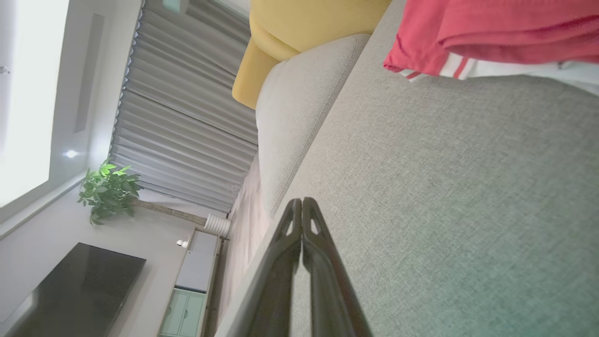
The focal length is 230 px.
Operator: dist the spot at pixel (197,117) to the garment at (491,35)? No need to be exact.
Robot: 3.9m
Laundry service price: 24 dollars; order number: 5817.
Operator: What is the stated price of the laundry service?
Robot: The stated price of the laundry service is 24 dollars.
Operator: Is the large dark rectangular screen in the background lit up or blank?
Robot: The screen is blank.
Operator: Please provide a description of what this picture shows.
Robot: The picture shows a tilted view of a living space, with a gripper over a grey upholstered surface, a red and white cloth item, yellow upholstery, a leafy plant and a dark screen in the background.
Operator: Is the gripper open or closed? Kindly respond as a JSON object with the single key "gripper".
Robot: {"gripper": "closed"}
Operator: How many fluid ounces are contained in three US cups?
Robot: Three US cups contain 24 US fluid ounces.
